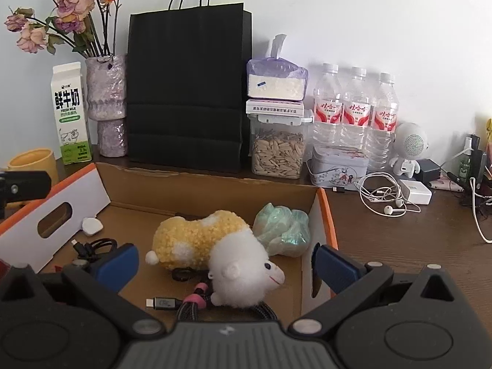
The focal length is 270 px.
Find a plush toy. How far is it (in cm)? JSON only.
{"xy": [242, 274], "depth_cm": 20.7}
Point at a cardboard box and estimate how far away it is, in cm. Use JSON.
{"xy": [132, 201], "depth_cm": 39.1}
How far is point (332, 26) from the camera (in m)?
0.48
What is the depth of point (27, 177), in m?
0.13
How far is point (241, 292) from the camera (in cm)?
20.4
